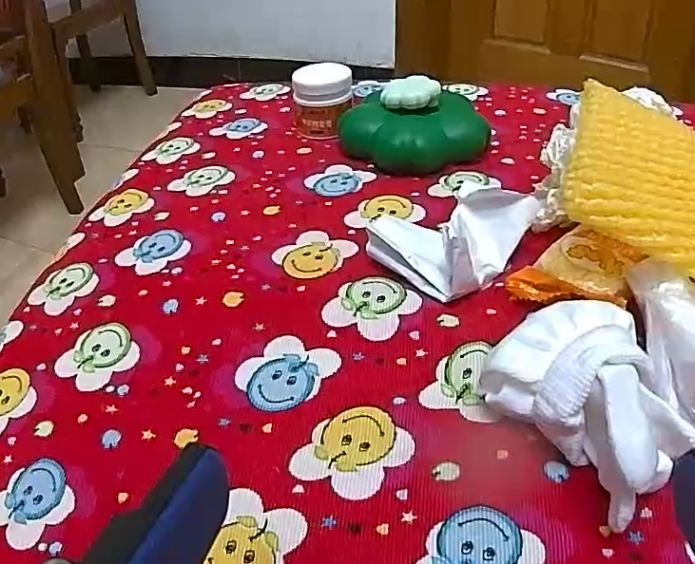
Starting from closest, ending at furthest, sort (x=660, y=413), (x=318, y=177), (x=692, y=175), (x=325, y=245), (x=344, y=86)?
(x=660, y=413), (x=692, y=175), (x=325, y=245), (x=318, y=177), (x=344, y=86)

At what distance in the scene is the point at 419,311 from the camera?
245mm

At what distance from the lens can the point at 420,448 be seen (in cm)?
19.2

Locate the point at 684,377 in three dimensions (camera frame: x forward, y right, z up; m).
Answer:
(0.173, 0.113, -0.033)

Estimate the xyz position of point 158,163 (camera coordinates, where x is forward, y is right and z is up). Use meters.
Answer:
(0.376, -0.129, 0.078)

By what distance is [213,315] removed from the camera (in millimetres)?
254

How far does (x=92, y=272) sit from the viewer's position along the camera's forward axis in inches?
11.24

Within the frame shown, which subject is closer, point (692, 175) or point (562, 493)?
point (562, 493)

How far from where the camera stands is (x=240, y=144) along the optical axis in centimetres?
38.7

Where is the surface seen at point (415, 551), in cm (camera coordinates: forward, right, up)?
(16.3, 1.8, -8.1)

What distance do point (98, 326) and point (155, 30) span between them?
2.060 m

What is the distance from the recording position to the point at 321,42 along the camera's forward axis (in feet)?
5.781

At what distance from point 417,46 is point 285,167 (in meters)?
1.473

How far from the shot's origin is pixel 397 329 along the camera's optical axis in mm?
238

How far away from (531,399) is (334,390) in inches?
2.92

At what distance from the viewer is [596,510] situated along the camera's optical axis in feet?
0.536

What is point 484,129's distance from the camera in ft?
1.144

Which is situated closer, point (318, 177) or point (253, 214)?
point (253, 214)

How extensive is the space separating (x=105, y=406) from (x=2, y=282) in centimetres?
126.0

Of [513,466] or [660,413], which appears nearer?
[660,413]

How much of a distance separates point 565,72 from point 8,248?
170.6 centimetres

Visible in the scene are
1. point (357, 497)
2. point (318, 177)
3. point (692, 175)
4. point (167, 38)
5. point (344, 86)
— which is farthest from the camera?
point (167, 38)

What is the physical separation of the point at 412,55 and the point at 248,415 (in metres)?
1.639
